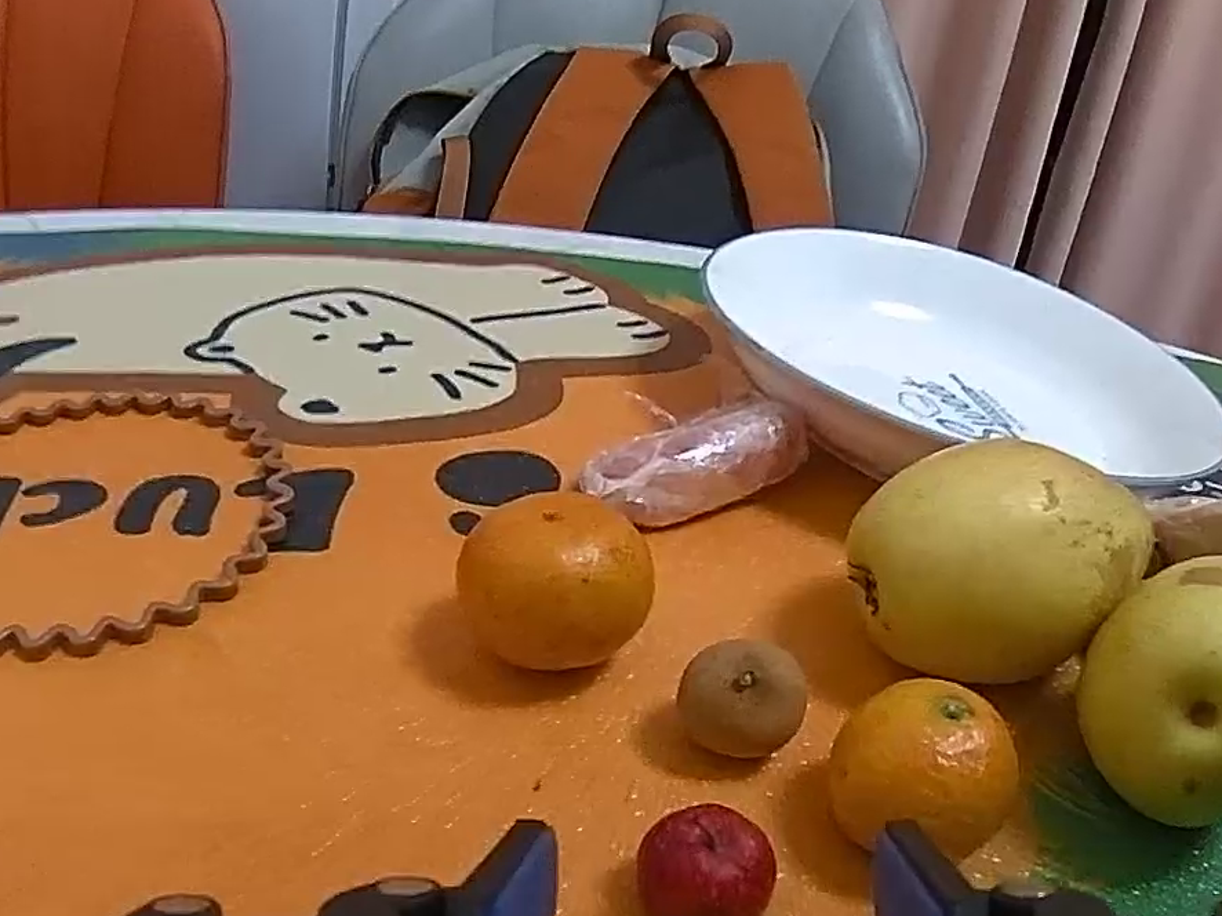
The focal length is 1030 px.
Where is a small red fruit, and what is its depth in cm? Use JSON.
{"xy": [704, 858], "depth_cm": 18.0}
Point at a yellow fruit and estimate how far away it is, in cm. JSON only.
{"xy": [995, 553], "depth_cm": 22.7}
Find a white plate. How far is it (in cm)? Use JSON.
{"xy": [904, 348], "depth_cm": 41.7}
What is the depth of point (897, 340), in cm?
41.9
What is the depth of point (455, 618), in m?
0.246
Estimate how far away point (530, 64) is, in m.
0.727
